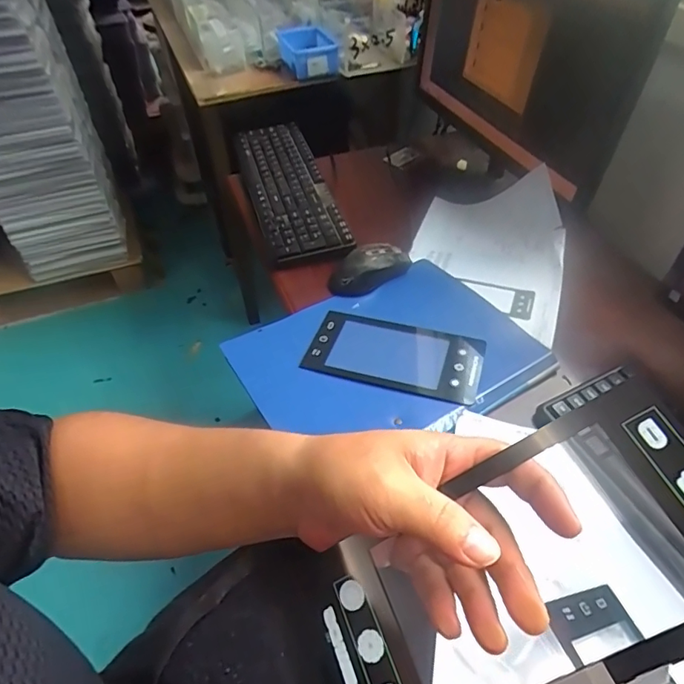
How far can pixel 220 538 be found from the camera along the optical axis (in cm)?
31.3

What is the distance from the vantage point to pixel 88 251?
4.847ft

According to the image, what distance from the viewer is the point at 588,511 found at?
46.0 cm

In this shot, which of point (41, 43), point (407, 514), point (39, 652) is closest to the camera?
point (407, 514)

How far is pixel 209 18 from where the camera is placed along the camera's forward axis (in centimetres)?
110.1

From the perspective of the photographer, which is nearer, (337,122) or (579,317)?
(579,317)

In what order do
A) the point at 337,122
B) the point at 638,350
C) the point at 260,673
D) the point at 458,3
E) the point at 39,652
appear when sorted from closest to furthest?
the point at 39,652 < the point at 260,673 < the point at 638,350 < the point at 458,3 < the point at 337,122

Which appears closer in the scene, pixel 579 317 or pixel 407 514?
pixel 407 514

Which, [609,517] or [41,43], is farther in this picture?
[41,43]

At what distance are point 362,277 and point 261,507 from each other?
1.351 ft

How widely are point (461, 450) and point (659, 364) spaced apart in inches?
16.67

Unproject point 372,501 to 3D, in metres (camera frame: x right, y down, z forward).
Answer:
(0.014, 0.075, 0.236)

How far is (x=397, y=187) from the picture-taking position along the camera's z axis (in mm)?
932

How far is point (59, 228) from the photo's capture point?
142.4 centimetres

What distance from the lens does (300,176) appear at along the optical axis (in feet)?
2.697

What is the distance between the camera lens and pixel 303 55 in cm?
90.5

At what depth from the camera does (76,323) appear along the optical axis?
5.052 ft

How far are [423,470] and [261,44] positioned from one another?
3.347 ft

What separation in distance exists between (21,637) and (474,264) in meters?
0.607

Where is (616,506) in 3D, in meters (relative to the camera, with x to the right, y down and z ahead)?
(0.250, 0.150, 0.463)

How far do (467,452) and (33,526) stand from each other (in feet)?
0.818

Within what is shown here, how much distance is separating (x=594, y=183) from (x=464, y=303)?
0.222 metres

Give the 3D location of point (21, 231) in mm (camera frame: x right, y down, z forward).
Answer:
(-888, -306, 1404)
